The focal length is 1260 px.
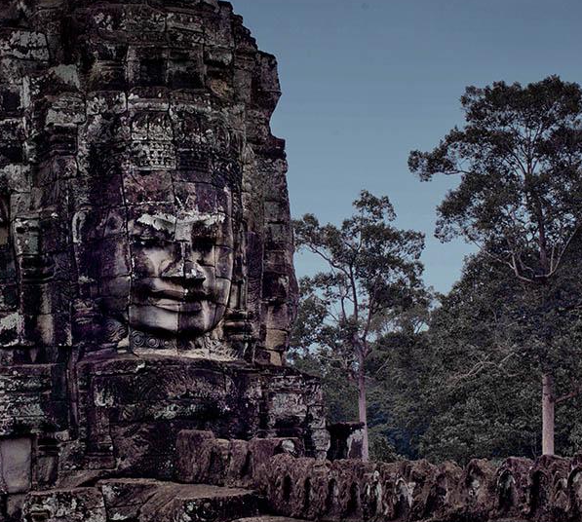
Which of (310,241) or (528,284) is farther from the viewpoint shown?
(310,241)

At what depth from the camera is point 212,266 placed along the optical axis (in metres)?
12.3

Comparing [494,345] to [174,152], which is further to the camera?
[494,345]

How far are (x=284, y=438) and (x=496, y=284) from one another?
14.9 meters

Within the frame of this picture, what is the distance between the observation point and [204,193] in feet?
40.0

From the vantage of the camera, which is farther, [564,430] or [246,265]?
[564,430]

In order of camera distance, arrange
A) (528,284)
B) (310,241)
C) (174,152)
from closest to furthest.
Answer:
1. (174,152)
2. (528,284)
3. (310,241)

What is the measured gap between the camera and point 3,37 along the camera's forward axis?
45.2ft

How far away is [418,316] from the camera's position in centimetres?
3656

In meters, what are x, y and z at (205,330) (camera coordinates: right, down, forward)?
(-0.84, 0.68, 12.35)

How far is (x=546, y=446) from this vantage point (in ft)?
78.9

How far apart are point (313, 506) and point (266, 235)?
6442 mm

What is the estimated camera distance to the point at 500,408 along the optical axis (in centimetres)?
2707

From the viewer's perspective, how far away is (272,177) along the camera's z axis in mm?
15138

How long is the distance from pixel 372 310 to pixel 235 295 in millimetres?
20422

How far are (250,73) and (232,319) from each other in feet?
10.8

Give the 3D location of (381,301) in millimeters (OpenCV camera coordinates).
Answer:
(2399, 1071, 33255)

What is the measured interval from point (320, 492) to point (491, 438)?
60.1 ft

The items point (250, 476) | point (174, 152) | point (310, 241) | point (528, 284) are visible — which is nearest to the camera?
point (250, 476)

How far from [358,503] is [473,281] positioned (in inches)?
739

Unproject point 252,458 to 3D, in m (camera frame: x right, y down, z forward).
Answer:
(-0.32, 1.62, 10.31)

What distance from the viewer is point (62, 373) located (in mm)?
12980

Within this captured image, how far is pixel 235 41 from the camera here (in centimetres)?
1479
